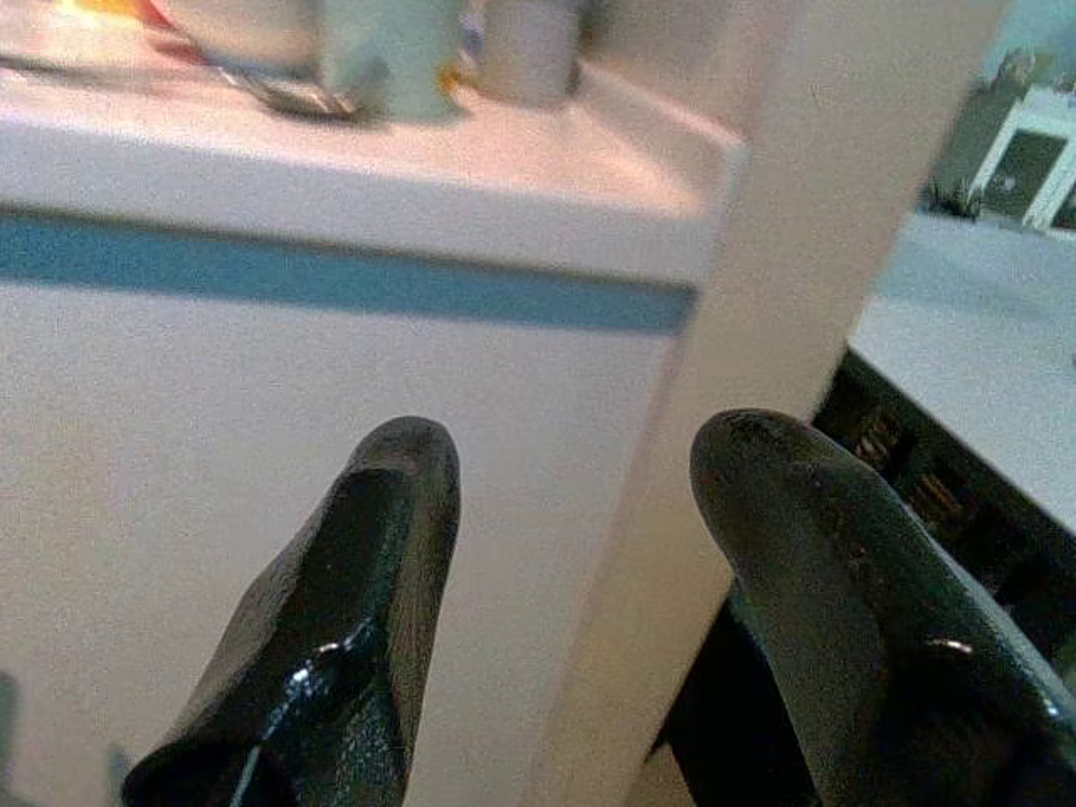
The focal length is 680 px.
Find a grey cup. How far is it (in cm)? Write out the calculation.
Pixel: (523, 46)
Endpoints: (483, 40), (577, 56)
Size in pixels = √((577 - 483)² + (56 - 40)²) = 95 px
Actual size ≈ 7.9 cm
Depth = focal length × actual size / size in pixels = 680 × 7.9 / 95 = 56.5 cm
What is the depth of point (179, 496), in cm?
38.9
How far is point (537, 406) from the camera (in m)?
0.388
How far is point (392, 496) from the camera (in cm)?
7.4
